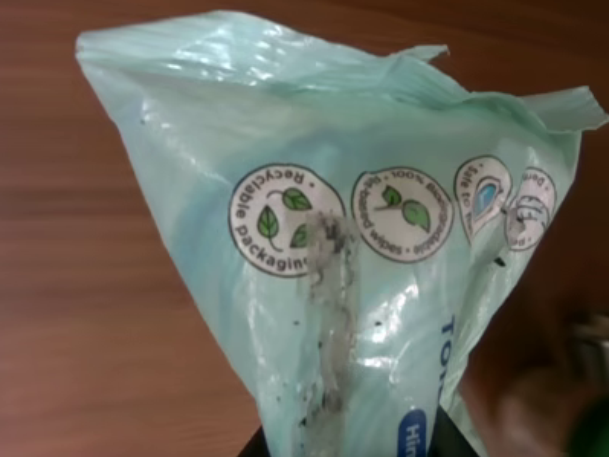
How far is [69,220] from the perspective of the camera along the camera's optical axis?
0.833ft

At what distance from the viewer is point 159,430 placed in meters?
0.271

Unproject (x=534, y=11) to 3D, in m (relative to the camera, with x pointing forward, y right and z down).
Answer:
(0.321, 0.156, -0.147)

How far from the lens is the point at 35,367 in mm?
254

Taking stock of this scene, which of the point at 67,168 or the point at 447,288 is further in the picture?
the point at 67,168

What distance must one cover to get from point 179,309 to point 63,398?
0.226 ft

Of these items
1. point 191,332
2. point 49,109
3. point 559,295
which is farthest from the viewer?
point 559,295

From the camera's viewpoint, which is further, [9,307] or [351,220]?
[9,307]

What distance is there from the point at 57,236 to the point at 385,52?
20.3 centimetres

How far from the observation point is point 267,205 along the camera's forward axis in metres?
0.062

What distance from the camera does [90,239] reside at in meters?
0.257

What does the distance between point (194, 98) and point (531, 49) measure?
31.8 cm

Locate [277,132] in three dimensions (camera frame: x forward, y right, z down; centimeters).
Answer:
(6.9, -0.4, -1.3)

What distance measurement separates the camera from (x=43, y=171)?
25.0 centimetres

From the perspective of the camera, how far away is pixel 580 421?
285mm

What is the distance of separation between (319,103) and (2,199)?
222 millimetres

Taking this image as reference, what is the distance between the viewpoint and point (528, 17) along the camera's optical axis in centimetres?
31.9

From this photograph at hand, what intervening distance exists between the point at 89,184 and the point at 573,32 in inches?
12.78

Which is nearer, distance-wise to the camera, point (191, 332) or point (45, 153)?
point (45, 153)

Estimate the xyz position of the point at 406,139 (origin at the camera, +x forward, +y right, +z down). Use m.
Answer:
(0.072, 0.015, -0.013)

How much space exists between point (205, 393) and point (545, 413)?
0.706ft

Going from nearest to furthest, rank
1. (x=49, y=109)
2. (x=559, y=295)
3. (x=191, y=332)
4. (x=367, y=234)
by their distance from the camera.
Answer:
(x=367, y=234), (x=49, y=109), (x=191, y=332), (x=559, y=295)

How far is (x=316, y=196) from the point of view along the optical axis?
0.207 feet
